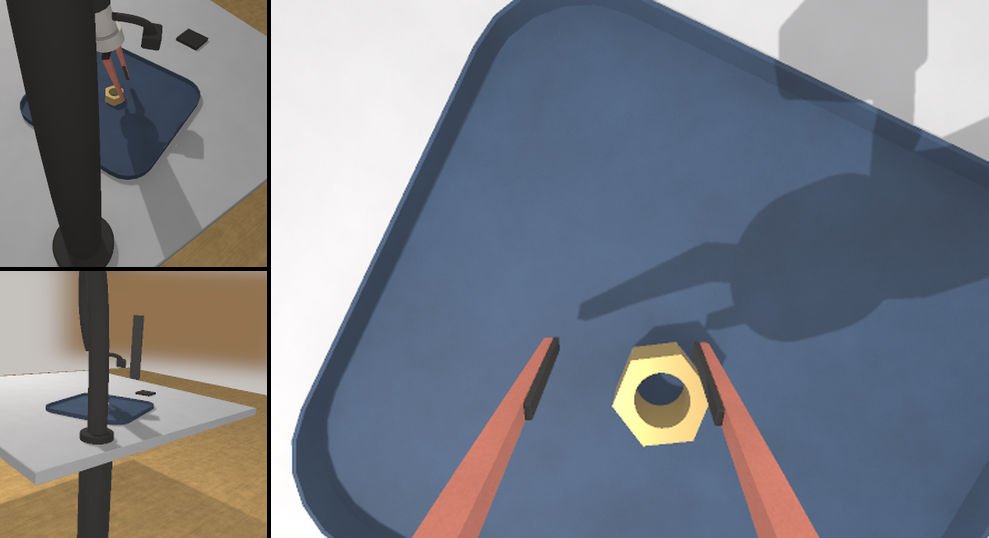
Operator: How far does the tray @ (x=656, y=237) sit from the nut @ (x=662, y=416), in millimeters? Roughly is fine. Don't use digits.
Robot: eighty-seven millimetres
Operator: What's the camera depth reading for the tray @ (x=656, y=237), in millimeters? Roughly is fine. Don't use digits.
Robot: one hundred forty-six millimetres
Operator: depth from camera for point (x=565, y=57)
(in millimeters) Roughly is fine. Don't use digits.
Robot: one hundred forty-six millimetres
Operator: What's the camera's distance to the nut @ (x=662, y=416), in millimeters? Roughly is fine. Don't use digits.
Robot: one hundred thirty-seven millimetres
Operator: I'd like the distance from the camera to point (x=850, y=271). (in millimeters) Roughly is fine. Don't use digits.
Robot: one hundred forty-one millimetres
